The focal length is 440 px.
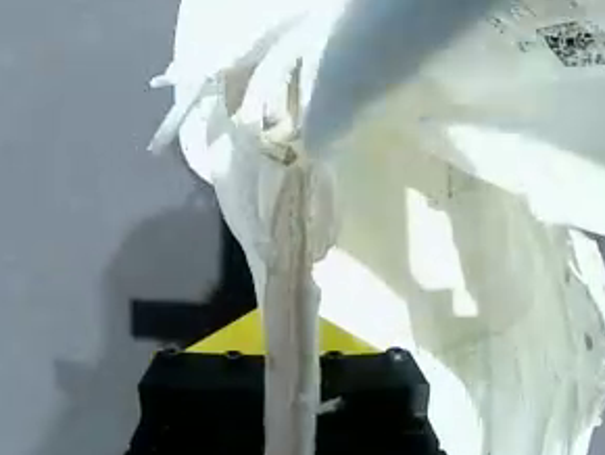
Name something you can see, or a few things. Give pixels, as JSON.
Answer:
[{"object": "tongue", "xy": [284, 255]}]

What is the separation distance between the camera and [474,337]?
0.17 m

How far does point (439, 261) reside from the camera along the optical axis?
6.56 inches

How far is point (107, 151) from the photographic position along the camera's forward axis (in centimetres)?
16.6

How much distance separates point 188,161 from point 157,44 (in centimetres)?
5.3

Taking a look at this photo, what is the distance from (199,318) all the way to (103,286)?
41 millimetres

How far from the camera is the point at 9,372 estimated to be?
0.531ft

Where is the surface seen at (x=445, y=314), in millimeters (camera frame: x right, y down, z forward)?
(57, 36, 169)

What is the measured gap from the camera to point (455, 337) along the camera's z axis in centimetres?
17.0

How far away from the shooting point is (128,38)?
0.17 m

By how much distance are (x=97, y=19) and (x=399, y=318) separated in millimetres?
180

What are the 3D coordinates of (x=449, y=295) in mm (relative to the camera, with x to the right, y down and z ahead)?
(58, 28, 169)

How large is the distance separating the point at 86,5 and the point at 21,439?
0.21 meters

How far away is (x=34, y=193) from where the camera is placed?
0.536 feet

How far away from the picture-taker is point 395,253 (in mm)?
166
